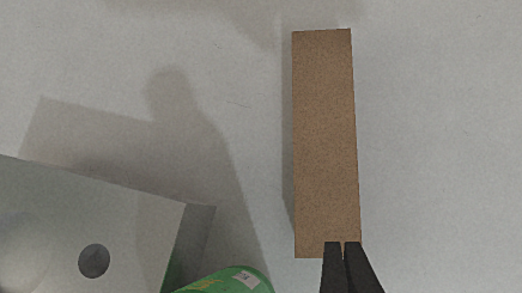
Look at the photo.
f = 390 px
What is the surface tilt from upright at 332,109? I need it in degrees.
90 degrees.

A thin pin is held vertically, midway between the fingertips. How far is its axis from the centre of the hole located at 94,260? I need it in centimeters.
12.9 centimeters.

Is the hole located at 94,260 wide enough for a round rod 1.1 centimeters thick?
Yes.

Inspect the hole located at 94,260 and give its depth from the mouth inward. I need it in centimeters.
1.6 centimeters.

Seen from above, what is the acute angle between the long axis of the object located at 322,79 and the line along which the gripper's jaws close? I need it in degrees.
89 degrees.

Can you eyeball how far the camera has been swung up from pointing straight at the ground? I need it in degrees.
15 degrees.

